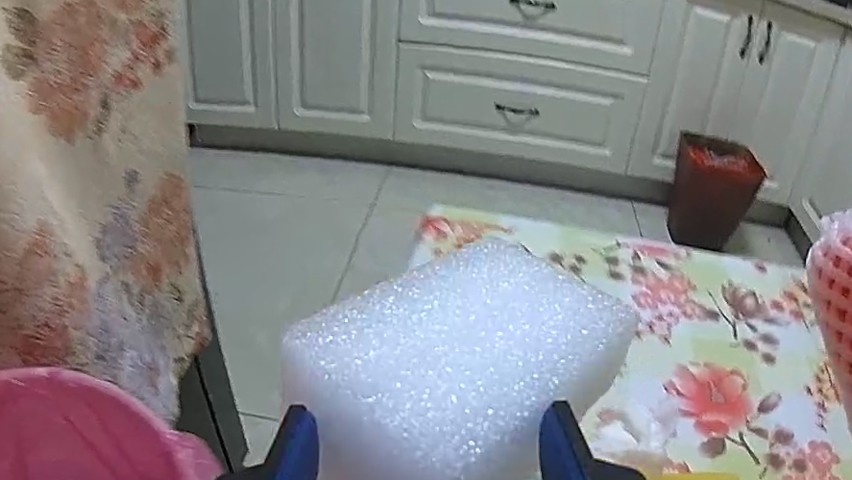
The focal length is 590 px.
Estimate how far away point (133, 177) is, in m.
0.492
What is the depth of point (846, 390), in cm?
19.9
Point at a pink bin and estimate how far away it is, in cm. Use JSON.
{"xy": [50, 465], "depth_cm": 31.5}
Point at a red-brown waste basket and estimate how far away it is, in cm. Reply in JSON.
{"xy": [718, 178], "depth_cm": 149.7}
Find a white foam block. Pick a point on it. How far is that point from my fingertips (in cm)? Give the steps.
Where the fingertips would meet: at (427, 430), depth ≈ 13.1 cm
White foam block: at (429, 378), depth ≈ 11.9 cm
Ahead = object depth - fingertip depth = 11.9 - 13.1 = -1.2 cm
Right of the fingertips ≈ 0.1 cm
Down from the fingertips ≈ -1.4 cm
Straight-line distance = √(ahead² + right² + down²) = √((-1.2)² + 0.1² + (-1.4)²) = 1.8 cm
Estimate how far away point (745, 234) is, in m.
1.744
